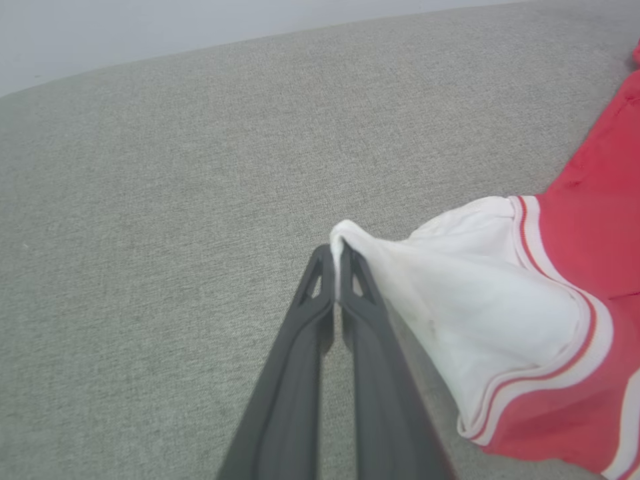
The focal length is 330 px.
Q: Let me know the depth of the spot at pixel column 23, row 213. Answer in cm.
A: approximately 24.9 cm
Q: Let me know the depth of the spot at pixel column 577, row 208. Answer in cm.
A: approximately 18.3 cm
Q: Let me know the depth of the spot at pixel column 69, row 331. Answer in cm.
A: approximately 19.3 cm
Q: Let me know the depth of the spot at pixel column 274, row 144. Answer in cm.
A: approximately 25.1 cm
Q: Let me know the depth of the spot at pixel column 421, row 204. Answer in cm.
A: approximately 20.7 cm
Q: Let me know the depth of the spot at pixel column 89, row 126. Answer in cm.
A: approximately 30.0 cm
